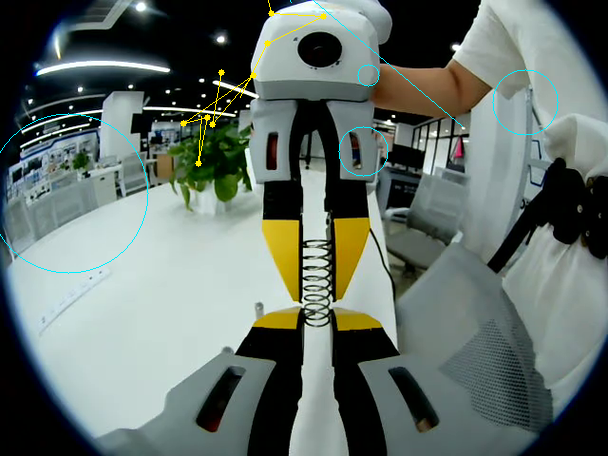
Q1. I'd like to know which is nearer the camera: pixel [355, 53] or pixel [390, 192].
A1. pixel [355, 53]

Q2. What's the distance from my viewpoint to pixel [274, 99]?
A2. approximately 10.8 centimeters

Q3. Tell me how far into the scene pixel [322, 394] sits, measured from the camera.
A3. approximately 17.6 centimeters

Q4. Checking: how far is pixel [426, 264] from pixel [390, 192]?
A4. approximately 173.0 centimeters

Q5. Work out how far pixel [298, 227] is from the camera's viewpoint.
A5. approximately 10.5 centimeters

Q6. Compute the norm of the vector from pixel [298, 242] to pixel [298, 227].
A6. approximately 0.8 centimeters

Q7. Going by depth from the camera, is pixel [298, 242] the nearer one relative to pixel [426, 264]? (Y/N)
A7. Y

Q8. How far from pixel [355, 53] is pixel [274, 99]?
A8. approximately 5.7 centimeters

